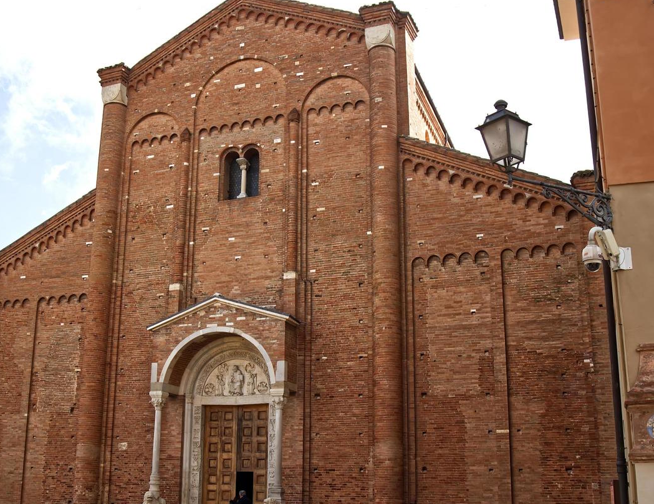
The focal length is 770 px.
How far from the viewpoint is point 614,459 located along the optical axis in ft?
43.3

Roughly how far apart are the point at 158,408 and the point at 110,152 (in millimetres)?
6685

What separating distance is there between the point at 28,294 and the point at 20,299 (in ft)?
0.86

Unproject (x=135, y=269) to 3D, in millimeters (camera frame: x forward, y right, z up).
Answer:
(17972, -4478, -407)

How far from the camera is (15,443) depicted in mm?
17828

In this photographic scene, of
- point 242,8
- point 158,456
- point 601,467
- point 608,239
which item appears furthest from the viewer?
point 242,8

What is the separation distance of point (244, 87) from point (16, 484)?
35.0 ft

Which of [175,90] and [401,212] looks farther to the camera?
[175,90]

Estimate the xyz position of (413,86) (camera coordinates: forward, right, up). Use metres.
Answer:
(18.02, 1.99, 3.82)

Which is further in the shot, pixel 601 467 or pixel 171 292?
pixel 171 292

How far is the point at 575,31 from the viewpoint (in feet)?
48.4

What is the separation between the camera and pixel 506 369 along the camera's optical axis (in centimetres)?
1447

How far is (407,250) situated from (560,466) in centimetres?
505

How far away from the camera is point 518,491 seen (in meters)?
13.9

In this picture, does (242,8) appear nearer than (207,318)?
No

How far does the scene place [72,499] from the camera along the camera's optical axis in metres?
16.7

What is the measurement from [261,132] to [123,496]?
28.5ft

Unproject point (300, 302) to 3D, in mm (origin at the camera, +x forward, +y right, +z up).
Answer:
(16268, -566, -1063)

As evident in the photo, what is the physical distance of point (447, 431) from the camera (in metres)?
14.6

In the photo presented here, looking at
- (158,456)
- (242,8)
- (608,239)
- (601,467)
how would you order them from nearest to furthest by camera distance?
(608,239)
(601,467)
(158,456)
(242,8)

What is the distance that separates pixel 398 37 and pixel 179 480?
10.9 metres

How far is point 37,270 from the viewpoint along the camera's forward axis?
19.1m

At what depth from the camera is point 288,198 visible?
1701cm
